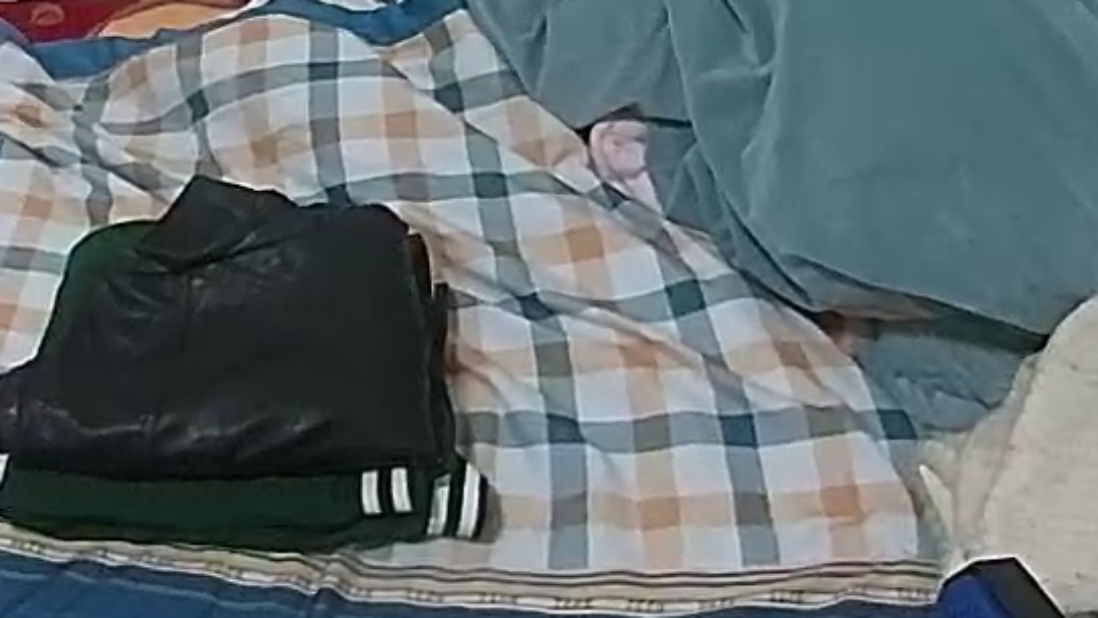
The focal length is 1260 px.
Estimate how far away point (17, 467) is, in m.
0.82
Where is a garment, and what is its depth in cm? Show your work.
Position in the image: (268, 333)
Edges: (48, 333), (440, 318)
Size in pixels = √((440 − 48)² + (333 − 318)²) = 392 px
Actual size ≈ 27.5 cm
Depth = focal length × actual size ÷ size in pixels = 1260 × 27.5 ÷ 392 = 88.4 cm
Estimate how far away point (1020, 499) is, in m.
0.75
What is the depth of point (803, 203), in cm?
90.6
